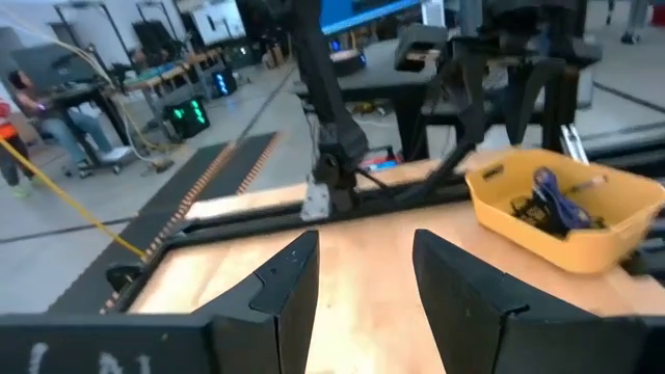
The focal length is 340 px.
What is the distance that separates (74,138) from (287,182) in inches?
123.68

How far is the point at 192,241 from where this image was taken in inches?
25.85

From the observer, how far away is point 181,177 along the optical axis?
3.411 meters

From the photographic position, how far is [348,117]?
0.557 m

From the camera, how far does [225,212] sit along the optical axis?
726mm

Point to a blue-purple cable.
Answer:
(557, 195)

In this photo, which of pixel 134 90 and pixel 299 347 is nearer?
pixel 299 347

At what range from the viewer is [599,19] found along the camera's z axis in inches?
191.16

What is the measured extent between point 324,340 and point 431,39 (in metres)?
0.350

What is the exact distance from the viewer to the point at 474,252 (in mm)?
478

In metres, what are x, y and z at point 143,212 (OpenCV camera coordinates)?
(-1.654, 0.194, 2.892)

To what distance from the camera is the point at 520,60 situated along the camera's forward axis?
0.309 meters

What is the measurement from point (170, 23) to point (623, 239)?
5999 millimetres

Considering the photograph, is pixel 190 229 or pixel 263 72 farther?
pixel 263 72

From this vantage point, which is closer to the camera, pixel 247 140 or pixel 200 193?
pixel 200 193

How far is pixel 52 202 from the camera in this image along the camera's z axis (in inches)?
143.26

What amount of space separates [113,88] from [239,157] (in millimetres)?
2034

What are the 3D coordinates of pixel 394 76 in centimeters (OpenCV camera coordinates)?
(15.8, -30.4, 90.0)
